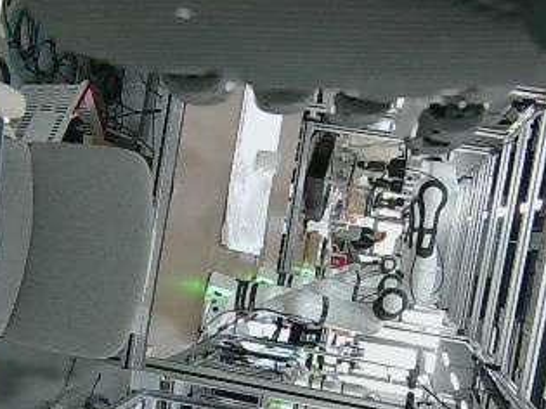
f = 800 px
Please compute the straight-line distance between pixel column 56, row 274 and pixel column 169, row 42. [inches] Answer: Somewhere around 47.2 inches.
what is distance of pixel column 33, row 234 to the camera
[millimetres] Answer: Roughly 1273 millimetres from the viewpoint.
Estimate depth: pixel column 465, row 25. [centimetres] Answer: It's roughly 10.0 centimetres from the lens.
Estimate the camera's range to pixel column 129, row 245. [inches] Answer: Pixel column 129, row 245 sits about 48.8 inches away.
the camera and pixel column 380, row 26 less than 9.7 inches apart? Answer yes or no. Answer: yes
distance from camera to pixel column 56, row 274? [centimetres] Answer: Roughly 125.9 centimetres.
